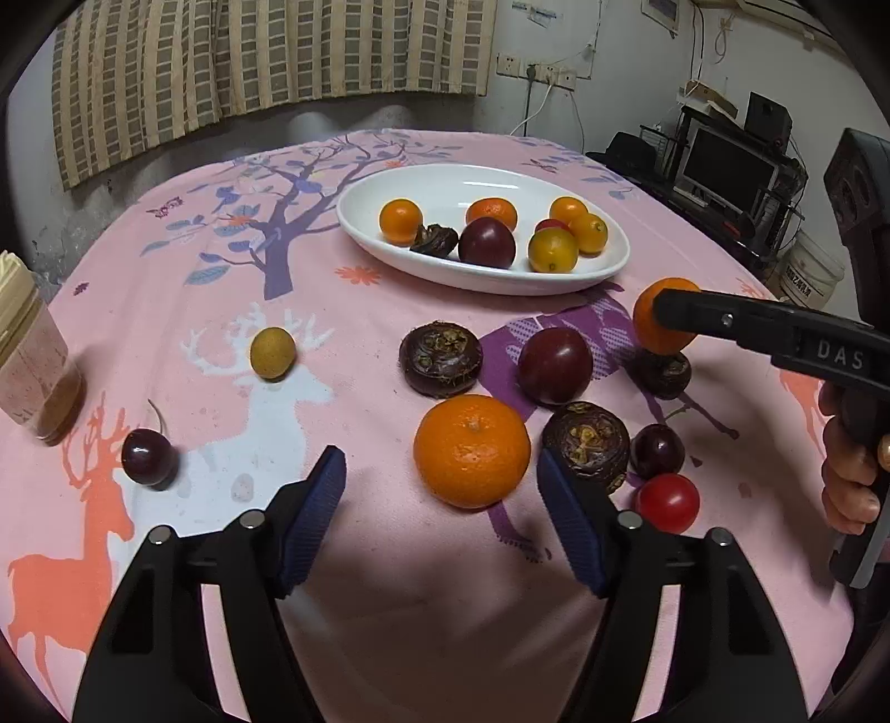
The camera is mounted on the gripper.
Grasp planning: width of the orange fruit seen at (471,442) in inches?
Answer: 1.7 in.
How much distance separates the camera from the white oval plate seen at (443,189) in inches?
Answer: 13.4 in.
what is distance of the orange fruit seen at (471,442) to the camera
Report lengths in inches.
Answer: 4.6 in.
